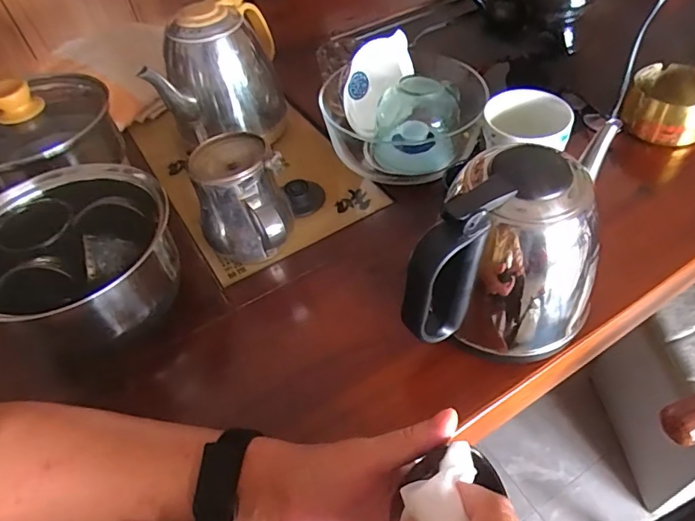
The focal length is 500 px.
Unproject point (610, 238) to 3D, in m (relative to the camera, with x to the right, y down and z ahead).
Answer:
(0.260, -0.022, 0.477)

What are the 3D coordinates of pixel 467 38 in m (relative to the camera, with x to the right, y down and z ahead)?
(0.207, -0.377, 0.845)

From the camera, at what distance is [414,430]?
28.0cm

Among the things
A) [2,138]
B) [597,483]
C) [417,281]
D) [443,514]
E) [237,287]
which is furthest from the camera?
[597,483]

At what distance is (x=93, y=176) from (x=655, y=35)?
0.99m

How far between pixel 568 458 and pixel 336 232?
0.80 metres

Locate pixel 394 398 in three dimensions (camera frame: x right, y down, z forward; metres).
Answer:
(0.038, 0.109, 0.386)

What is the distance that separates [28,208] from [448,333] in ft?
1.21

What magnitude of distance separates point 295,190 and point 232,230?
4.10 inches

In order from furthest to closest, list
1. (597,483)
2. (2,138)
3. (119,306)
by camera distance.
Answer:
(597,483)
(2,138)
(119,306)

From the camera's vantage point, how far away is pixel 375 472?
0.28 meters

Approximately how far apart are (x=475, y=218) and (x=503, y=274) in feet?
0.25

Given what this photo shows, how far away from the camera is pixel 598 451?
100.1cm

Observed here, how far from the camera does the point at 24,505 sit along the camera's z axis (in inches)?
12.36

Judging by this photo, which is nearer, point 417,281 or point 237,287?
point 417,281

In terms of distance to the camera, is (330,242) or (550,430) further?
(550,430)

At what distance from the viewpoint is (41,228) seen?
0.44m

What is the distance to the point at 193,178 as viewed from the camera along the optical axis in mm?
426

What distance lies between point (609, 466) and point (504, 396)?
80.6 cm

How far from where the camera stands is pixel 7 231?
43.6cm

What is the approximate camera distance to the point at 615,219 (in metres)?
0.50

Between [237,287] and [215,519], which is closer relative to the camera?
[215,519]

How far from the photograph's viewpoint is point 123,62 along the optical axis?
0.76 m
